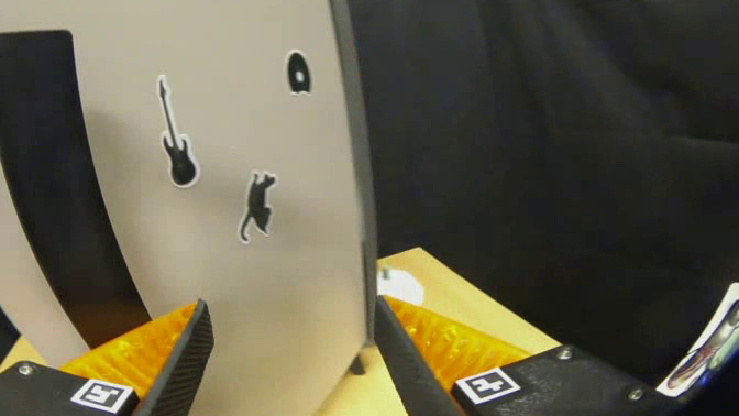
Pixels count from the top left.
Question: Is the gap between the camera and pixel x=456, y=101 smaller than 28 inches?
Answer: No

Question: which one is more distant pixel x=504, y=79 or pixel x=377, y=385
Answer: I'd go with pixel x=504, y=79.

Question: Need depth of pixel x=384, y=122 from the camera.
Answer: I'd estimate 36.5 inches.

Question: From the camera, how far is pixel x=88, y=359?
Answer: Around 3.2 inches.

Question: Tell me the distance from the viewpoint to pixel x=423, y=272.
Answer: Pixel x=423, y=272 sits about 38.4 inches away.

